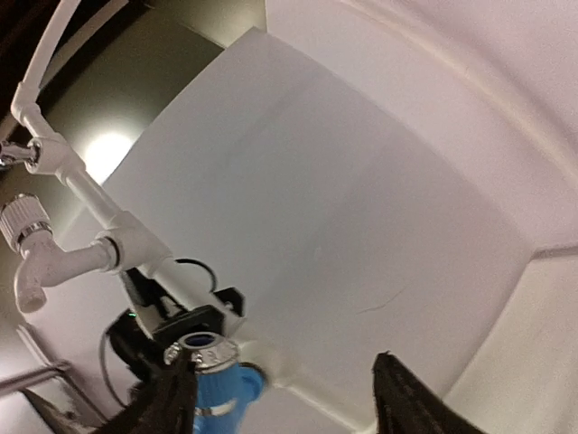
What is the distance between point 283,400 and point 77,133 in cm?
127.2

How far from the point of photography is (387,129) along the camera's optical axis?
2.261 feet

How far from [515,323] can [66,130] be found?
169.4 cm

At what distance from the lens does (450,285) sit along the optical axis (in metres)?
0.63

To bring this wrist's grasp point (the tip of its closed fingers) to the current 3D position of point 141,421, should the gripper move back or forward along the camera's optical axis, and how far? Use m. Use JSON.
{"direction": "back", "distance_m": 0.039}

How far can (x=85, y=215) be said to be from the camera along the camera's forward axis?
65.5 cm

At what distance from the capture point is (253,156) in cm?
68.4

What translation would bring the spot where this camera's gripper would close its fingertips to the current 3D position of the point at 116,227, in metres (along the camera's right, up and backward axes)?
(-0.142, 0.043, -0.144)

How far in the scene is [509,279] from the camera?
626mm

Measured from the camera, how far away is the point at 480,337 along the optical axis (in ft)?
1.98

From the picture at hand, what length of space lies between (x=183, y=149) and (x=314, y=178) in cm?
30.9

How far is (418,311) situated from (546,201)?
376 millimetres

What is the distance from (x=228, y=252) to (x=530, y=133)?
642 millimetres

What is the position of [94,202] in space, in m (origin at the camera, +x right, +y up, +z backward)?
(-0.178, 0.015, -0.259)

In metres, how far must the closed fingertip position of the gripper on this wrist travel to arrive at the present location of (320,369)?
0.59

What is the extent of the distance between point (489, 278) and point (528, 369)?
0.874 ft

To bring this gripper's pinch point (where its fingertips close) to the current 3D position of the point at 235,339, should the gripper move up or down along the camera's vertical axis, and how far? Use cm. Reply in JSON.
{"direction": "down", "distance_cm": 4.8}

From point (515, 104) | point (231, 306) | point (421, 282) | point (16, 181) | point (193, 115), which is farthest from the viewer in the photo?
point (16, 181)

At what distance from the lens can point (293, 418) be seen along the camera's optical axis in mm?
594

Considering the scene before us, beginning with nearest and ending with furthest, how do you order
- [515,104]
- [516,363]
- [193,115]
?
[515,104]
[516,363]
[193,115]

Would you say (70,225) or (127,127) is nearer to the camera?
(70,225)

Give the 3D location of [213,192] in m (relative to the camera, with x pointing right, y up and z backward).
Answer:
(-0.152, 0.056, -0.673)

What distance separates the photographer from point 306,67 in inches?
28.33

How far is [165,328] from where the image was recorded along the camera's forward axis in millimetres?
246

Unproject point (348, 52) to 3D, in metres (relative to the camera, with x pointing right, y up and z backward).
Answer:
(0.146, 0.366, -0.619)

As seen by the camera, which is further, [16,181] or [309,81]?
[16,181]

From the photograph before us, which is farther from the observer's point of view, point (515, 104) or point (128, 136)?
point (128, 136)
